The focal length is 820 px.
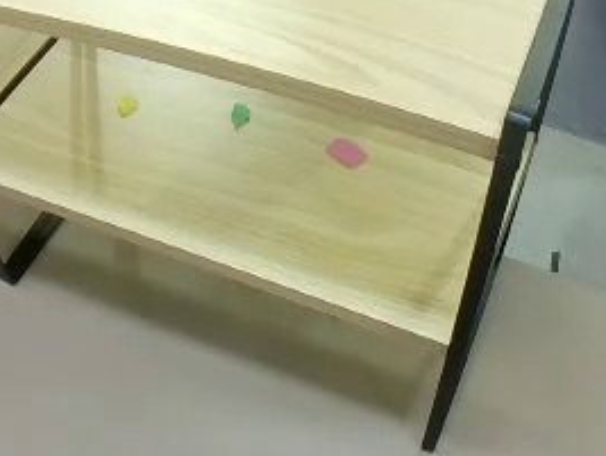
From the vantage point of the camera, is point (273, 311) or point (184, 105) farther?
point (273, 311)

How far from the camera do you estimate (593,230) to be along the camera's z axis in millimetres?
1703

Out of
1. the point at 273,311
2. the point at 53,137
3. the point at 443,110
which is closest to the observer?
the point at 443,110

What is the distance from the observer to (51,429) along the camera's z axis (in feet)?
2.047

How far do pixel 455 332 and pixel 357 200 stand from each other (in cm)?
12.2

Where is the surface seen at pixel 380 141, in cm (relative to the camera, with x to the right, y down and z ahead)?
(5.6, -6.3, 59.1)

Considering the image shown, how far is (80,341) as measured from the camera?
26.59 inches

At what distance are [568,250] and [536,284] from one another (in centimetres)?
103.0

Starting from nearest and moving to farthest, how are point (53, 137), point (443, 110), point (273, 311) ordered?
point (443, 110)
point (53, 137)
point (273, 311)

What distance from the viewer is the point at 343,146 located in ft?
1.936

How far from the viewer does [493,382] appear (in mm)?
645

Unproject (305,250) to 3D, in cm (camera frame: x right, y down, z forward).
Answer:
(0.2, 1.5, 53.3)

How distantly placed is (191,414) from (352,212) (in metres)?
0.216

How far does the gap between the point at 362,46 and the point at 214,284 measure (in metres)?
0.365

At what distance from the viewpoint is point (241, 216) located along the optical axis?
21.73 inches

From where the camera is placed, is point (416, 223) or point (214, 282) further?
point (214, 282)

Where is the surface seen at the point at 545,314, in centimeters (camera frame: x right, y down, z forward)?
(21.1, 7.2, 68.7)

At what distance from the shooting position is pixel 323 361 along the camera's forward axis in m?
0.661

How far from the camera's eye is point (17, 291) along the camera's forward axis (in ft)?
2.318

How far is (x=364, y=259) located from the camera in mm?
528

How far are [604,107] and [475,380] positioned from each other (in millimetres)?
1493

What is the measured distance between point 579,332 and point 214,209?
13.27 inches

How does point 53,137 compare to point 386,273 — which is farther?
point 53,137
